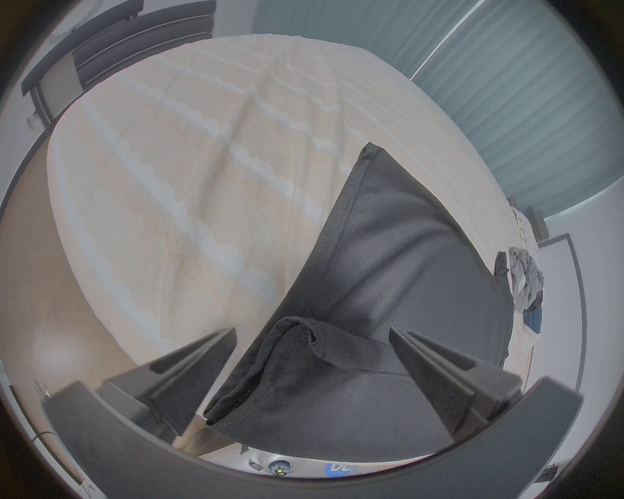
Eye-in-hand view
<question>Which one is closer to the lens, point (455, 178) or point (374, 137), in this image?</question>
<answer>Point (374, 137) sits closer.</answer>
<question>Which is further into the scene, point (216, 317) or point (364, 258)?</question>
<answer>Point (364, 258), it's more distant.</answer>
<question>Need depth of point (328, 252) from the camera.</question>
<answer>Depth: 120mm.</answer>
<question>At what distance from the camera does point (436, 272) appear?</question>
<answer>The depth is 164mm.</answer>
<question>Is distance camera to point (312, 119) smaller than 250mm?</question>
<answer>Yes.</answer>
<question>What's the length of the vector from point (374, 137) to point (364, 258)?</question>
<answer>I'd say 198mm.</answer>
